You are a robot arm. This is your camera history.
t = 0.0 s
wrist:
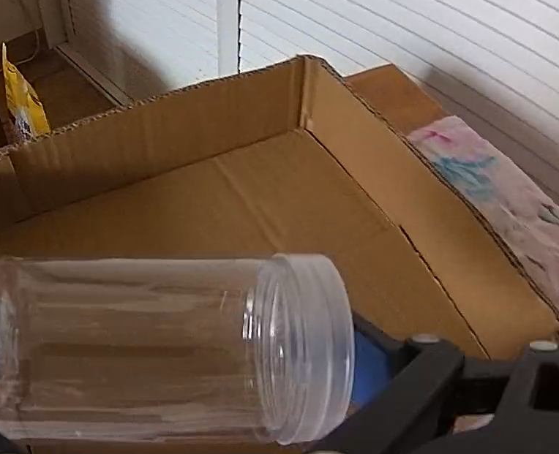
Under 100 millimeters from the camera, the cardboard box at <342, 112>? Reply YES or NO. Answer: NO.
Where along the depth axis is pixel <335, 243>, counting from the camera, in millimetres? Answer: About 324 millimeters.
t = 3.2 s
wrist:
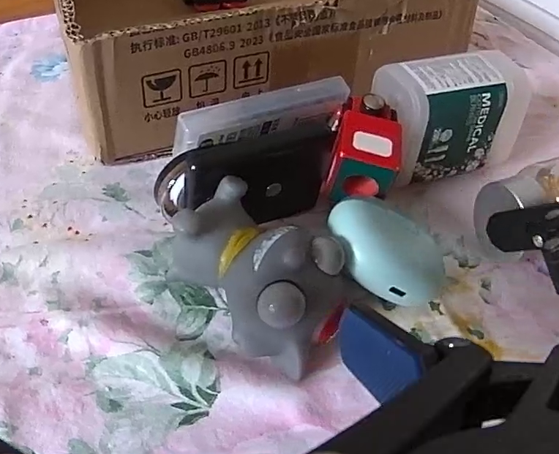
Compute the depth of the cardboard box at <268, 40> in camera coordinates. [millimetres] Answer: About 265 millimeters.
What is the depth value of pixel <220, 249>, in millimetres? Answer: About 207 millimeters.
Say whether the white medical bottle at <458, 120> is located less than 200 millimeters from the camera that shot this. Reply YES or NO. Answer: NO.
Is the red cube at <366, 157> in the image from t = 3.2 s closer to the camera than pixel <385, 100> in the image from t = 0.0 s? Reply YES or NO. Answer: YES.
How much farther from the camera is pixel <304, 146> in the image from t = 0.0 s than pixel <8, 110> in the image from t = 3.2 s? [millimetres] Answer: 78 millimeters.
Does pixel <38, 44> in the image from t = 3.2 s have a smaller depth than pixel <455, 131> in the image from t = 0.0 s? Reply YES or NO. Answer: YES.
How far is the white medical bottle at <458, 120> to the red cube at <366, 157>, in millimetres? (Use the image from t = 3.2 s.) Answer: About 64 millimeters.
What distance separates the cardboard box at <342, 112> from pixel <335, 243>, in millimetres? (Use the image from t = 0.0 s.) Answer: About 87 millimeters.
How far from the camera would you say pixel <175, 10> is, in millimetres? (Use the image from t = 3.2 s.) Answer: About 384 millimeters.
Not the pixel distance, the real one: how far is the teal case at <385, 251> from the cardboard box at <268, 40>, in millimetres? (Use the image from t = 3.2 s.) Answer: About 125 millimeters.
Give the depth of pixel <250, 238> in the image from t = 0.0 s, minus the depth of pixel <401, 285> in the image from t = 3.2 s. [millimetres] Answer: 113 millimeters.
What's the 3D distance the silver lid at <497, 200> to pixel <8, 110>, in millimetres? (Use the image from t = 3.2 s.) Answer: About 284 millimeters.
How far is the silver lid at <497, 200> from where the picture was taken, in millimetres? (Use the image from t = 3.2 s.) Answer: About 236 millimeters.
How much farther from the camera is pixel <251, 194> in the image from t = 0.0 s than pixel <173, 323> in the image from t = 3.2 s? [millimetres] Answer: 130 millimeters.
